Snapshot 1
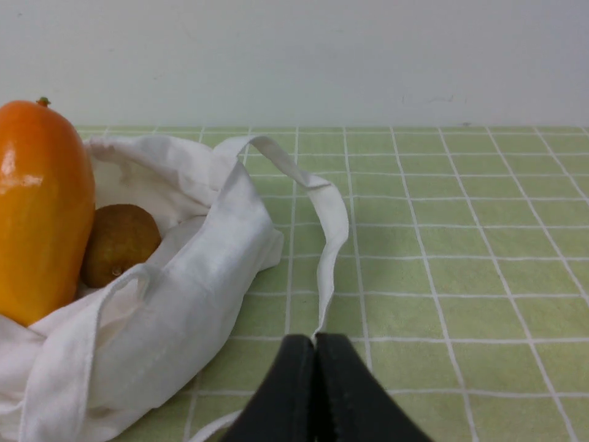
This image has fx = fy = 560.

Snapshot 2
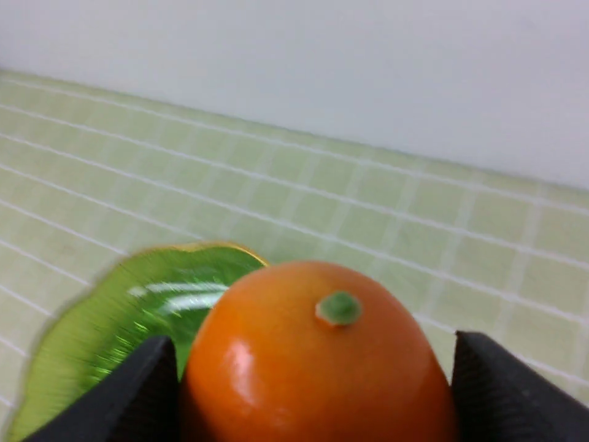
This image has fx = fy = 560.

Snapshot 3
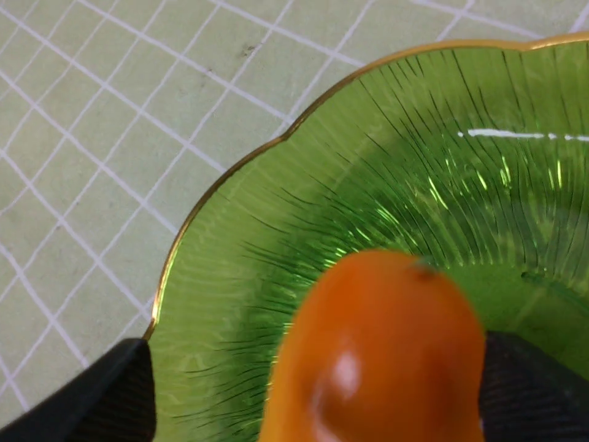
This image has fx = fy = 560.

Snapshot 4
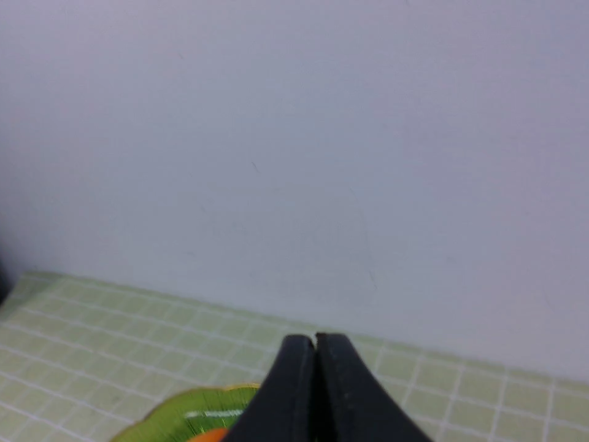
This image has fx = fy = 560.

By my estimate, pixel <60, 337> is 84.5 cm from the camera.
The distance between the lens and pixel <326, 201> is 61.7 cm.
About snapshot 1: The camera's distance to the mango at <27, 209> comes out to 27.2 cm.
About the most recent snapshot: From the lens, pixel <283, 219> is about 66.1 cm away.
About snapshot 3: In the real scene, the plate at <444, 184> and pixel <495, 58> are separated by 5.1 cm, point to point.
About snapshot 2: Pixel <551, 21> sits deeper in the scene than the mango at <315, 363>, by 22.6 cm.
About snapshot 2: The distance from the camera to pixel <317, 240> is 47.8 cm.
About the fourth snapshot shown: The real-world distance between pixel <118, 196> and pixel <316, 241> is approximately 29.5 cm.
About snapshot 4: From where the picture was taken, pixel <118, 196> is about 76.9 cm away.
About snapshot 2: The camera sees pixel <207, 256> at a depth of 46.3 cm.
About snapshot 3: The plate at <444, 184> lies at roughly 22.5 cm from the camera.
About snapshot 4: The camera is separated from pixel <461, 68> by 46.3 cm.
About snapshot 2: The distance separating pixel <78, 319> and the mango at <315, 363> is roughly 41.2 cm.
